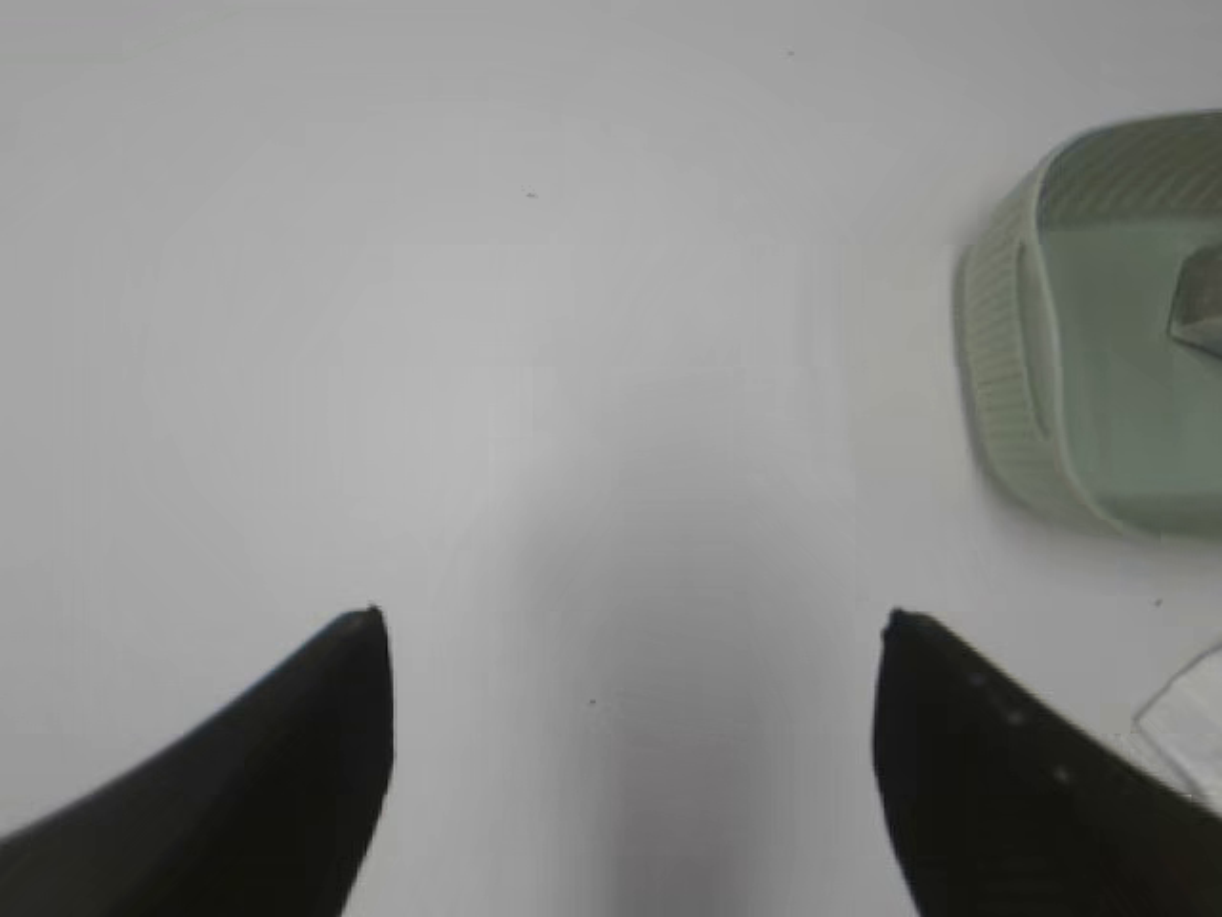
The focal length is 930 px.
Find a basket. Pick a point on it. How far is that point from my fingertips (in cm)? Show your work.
Where the fingertips would meet: at (633, 685), depth ≈ 12.0 cm
Basket: at (1022, 365), depth ≈ 33.4 cm
Ahead = object depth − fingertip depth = 33.4 − 12.0 = 21.4 cm
Right of the fingertips ≈ 14.1 cm
Down from the fingertips ≈ -5.6 cm
Distance = √(ahead² + right² + down²) = √(21.4² + 14.1² + (-5.6)²) = 26.2 cm
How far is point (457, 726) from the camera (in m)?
0.380
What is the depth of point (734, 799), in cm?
37.9
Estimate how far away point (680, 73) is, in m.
0.405
